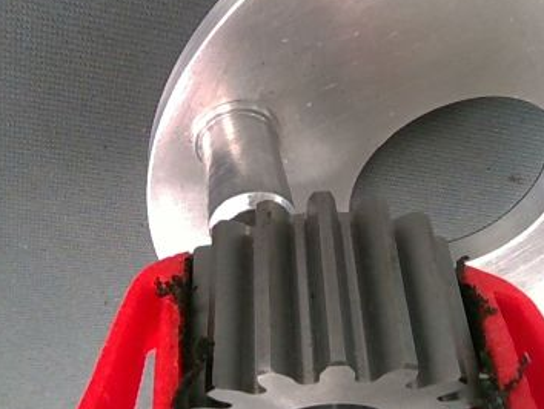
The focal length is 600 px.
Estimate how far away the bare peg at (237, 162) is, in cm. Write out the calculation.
Physical size ~ 1.4 cm
Edge pixels: (204, 169), (278, 154)
Size in the image = sqrt((278 - 204)**2 + (169 - 154)**2) = 76 px
Distance = focal length * physical size / size in the image = 600 * 1.4 / 76 = 11.1 cm
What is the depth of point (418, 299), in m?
0.080
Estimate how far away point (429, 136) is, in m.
0.137
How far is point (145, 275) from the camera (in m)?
0.087
